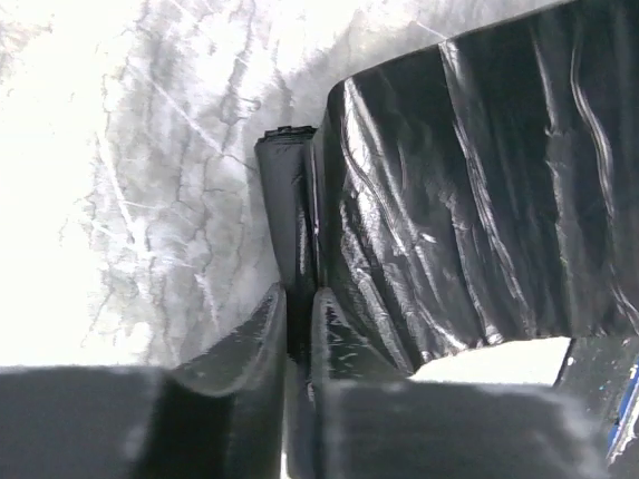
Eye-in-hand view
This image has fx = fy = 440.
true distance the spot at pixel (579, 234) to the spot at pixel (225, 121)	11.2 centimetres
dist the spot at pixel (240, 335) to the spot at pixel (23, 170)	7.5 centimetres
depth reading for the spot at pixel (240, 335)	9.8 centimetres
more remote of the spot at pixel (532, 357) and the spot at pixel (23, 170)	the spot at pixel (532, 357)
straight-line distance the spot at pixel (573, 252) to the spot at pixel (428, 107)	6.2 centimetres
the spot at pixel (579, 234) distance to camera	12.9 centimetres
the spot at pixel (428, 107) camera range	13.1 centimetres
